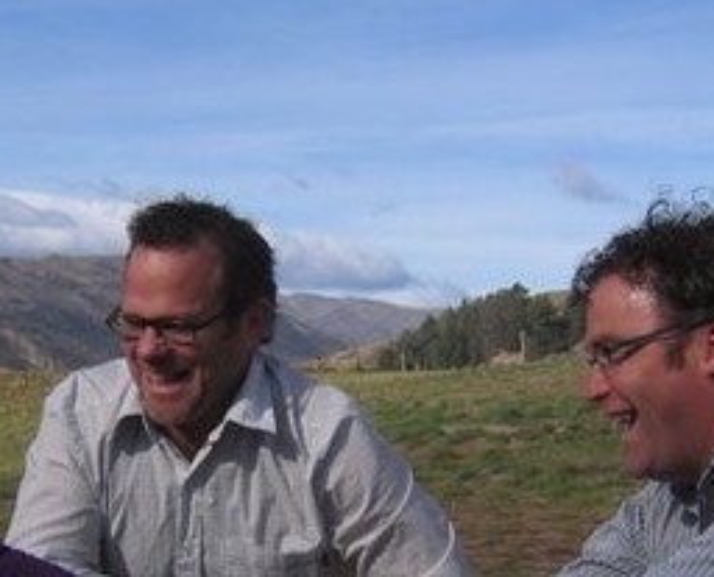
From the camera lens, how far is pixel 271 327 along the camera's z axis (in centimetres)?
424

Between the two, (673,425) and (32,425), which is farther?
(32,425)

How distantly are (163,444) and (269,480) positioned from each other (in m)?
0.27

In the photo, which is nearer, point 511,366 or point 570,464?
point 570,464

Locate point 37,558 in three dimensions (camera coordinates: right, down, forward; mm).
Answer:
(-669, 566, 3705)

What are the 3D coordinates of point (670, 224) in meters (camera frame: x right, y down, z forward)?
(0.60, -0.12, 3.48)

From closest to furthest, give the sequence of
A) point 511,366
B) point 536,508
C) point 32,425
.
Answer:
point 536,508 < point 32,425 < point 511,366

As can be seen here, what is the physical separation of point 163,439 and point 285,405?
0.99ft

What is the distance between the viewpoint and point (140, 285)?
4.00 meters

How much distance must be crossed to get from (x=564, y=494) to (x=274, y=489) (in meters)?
15.1

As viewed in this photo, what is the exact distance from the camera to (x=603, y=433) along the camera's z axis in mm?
25283

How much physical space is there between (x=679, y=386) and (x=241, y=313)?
117cm

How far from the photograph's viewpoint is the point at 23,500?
167 inches

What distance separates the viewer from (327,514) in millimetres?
4192

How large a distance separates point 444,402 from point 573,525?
1453 centimetres

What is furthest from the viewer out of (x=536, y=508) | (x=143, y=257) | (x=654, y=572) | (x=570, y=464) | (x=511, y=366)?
(x=511, y=366)

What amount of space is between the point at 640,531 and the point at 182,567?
1089 mm

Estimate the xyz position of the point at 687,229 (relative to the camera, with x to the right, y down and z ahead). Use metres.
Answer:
(0.63, -0.11, 3.44)

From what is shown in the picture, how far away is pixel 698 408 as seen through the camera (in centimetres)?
335

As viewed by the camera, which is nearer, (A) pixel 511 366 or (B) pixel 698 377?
(B) pixel 698 377

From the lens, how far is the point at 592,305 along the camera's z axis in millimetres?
3456

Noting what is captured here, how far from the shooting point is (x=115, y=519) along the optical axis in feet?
13.8

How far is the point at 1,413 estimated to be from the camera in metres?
37.1
